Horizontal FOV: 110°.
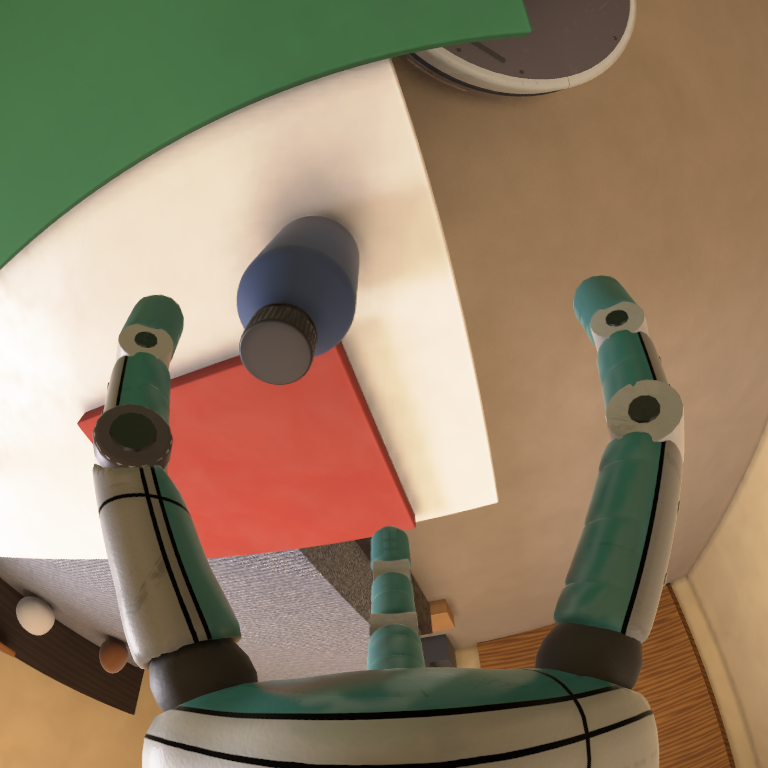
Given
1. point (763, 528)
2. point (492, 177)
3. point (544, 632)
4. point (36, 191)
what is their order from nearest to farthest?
point (36, 191) → point (492, 177) → point (763, 528) → point (544, 632)

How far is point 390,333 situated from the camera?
0.888 ft

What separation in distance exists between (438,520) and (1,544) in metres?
1.48

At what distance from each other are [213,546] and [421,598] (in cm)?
168.3

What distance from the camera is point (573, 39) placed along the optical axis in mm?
465

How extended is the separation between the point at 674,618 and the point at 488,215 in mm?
3169

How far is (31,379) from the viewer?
10.97 inches

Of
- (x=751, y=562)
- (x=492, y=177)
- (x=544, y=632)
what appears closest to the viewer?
(x=492, y=177)

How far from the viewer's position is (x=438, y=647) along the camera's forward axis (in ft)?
7.61

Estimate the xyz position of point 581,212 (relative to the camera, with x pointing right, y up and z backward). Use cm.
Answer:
(51.2, 44.5, -88.2)

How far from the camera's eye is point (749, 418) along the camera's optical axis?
1.35 m

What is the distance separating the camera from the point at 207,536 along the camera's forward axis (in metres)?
0.38

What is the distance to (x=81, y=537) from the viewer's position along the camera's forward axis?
16.98 inches

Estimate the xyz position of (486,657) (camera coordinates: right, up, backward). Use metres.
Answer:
(0.773, -2.063, -2.453)

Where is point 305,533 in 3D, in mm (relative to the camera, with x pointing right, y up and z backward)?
(-78, -148, -372)

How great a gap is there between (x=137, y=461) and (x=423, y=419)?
0.27m

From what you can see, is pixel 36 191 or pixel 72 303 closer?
pixel 36 191

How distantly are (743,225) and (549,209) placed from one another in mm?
765

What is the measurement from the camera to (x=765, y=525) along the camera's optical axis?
1.41 meters

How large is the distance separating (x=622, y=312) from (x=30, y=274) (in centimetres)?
37.5

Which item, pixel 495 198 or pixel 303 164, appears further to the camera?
pixel 495 198

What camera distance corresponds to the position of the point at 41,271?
0.22 meters

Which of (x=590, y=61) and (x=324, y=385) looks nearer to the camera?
(x=324, y=385)
